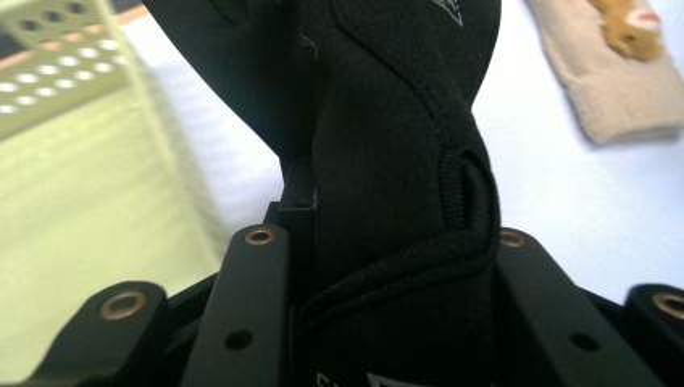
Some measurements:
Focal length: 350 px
Input: I want to know how far pixel (x=355, y=241) is from the camera. (Unit: m)
Output: 0.072
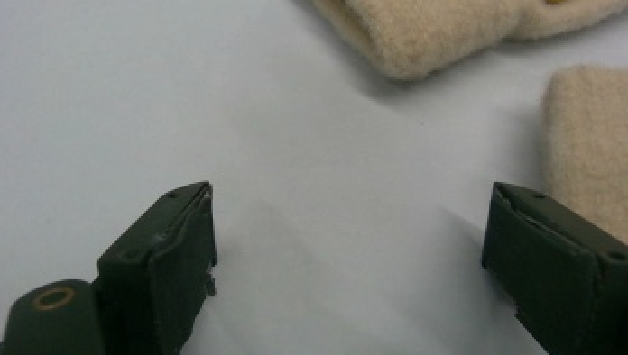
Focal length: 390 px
Input: I want to know how far pixel (x=583, y=22) is from the camera. (Unit: m)
Output: 0.140
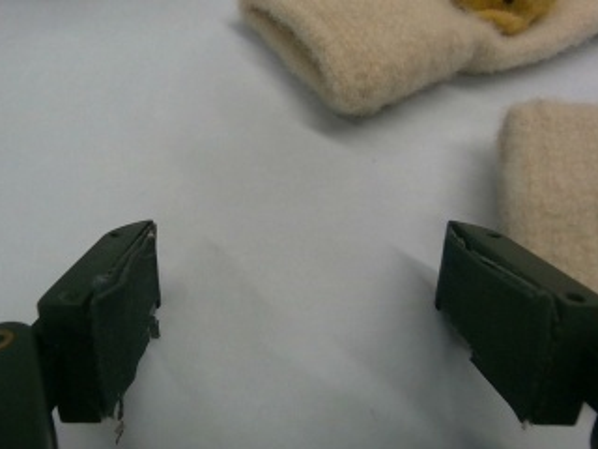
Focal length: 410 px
Input: I want to know how far pixel (x=208, y=130) is from the camera. (Unit: m)
Output: 0.132
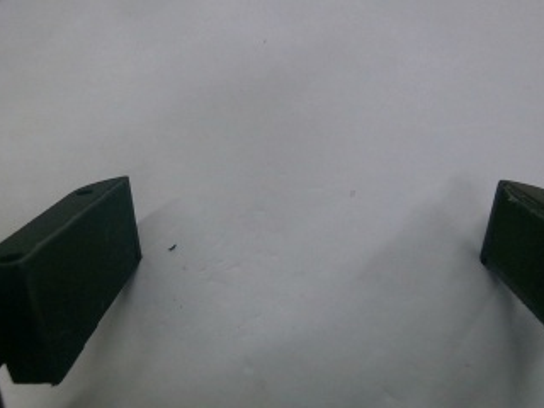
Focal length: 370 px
Input: I want to know how far pixel (x=28, y=286) is from the camera. (Unit: m)
Output: 0.057
